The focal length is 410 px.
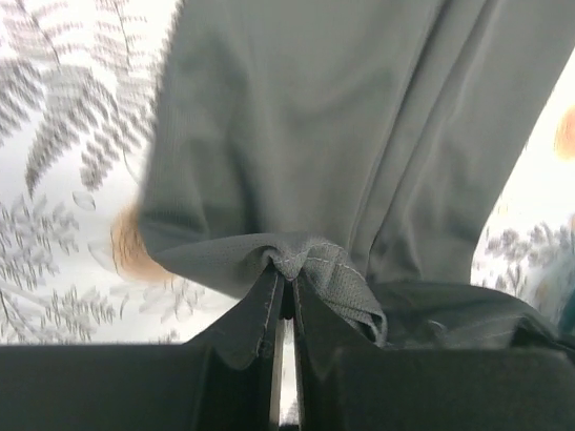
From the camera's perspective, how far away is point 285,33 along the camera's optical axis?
0.189 m

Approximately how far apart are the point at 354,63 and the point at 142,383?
20.0cm

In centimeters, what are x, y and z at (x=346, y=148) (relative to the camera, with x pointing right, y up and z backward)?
(3.1, 3.5, -21.8)

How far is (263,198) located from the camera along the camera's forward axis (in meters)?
0.206

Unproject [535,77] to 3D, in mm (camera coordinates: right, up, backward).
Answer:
(155, 86, -256)

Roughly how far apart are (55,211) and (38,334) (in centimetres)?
6.0

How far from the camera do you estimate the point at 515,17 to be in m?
0.237

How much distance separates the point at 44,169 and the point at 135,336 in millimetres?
91

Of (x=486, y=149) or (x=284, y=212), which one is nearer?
(x=284, y=212)

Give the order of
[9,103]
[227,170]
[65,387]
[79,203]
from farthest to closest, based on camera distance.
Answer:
1. [227,170]
2. [79,203]
3. [9,103]
4. [65,387]

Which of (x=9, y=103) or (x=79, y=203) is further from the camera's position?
(x=79, y=203)

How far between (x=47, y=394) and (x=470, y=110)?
26.2 centimetres

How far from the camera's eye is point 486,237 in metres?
0.286

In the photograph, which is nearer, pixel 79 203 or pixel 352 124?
pixel 79 203

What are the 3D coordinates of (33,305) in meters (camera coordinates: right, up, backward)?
(-0.113, -0.040, -0.181)

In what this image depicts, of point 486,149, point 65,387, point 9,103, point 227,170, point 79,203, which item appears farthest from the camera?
point 486,149

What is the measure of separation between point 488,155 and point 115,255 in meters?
0.226

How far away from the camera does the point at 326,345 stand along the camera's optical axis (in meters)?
0.078

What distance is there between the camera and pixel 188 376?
3.9cm

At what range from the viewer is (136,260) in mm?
193

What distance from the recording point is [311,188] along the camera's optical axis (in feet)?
0.717

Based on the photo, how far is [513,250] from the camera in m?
0.303

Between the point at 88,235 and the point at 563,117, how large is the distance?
304 mm
